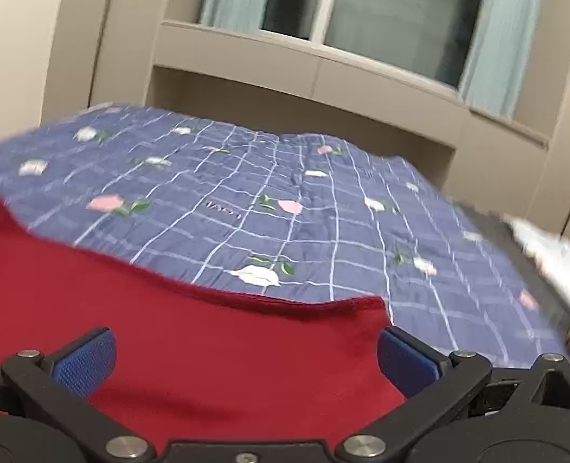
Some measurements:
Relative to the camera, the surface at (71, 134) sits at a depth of 0.71 m.
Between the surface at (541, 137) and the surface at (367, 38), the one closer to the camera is the surface at (541, 137).
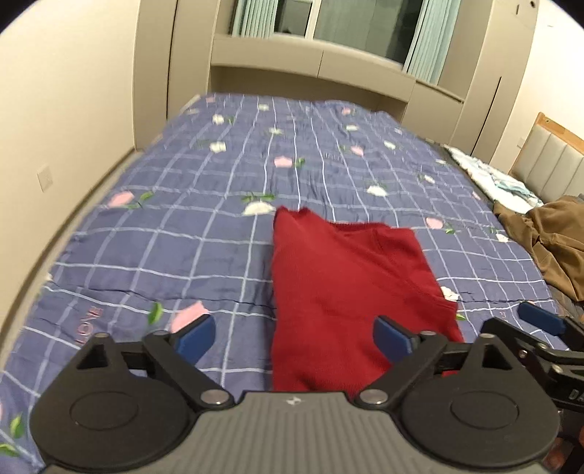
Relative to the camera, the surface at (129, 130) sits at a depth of 1.48 m.
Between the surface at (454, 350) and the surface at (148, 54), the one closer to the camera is the surface at (454, 350).
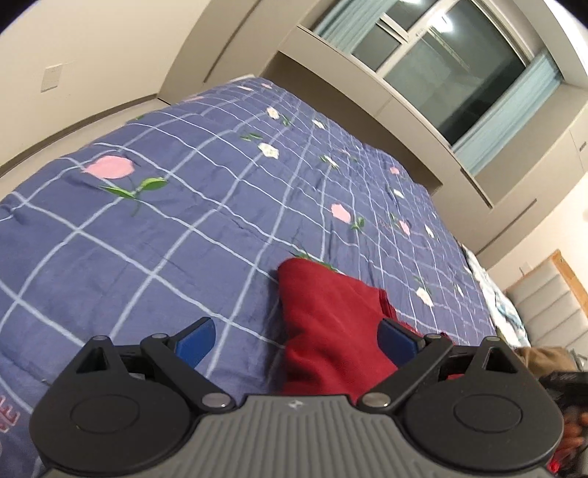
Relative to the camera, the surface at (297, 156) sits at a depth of 0.51 m.
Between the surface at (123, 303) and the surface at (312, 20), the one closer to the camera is the surface at (123, 303).
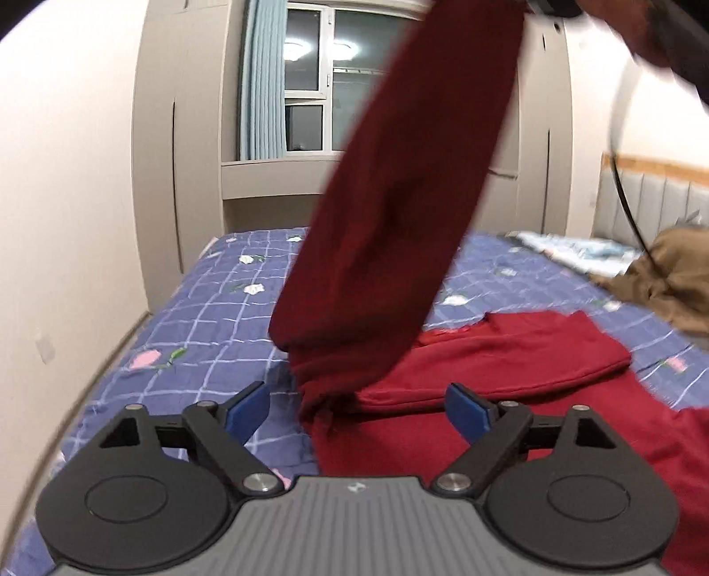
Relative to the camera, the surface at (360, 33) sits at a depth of 1.95 m.
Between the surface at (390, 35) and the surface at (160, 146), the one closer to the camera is the surface at (160, 146).
